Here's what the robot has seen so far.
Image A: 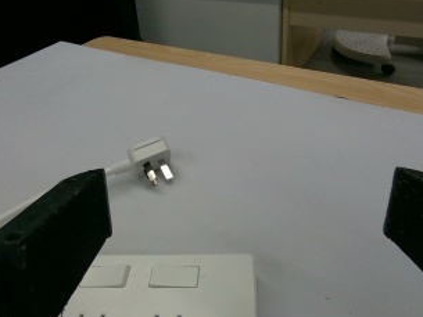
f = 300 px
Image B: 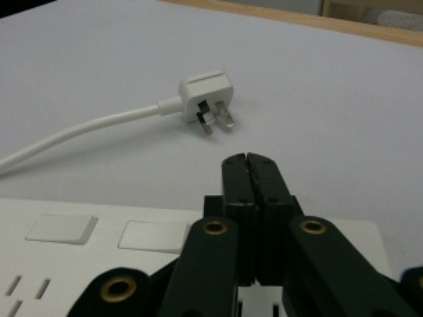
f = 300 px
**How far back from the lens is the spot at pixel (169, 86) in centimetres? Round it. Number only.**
27

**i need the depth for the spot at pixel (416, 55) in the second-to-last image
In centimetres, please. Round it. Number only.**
162

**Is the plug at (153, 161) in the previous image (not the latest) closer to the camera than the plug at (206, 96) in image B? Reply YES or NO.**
NO.

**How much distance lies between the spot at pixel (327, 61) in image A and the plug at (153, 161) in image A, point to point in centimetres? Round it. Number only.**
169

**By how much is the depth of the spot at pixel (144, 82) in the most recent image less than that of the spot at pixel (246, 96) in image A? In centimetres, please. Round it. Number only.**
10

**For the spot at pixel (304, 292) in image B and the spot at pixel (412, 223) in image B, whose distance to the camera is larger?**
spot at pixel (412, 223) in image B

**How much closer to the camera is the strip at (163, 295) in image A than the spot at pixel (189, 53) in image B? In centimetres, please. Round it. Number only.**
14

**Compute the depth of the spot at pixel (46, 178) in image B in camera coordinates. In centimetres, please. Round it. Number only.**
20

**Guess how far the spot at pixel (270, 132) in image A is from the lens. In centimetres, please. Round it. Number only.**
32

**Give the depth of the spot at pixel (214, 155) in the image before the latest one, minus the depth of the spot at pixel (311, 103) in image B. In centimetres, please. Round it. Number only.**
7

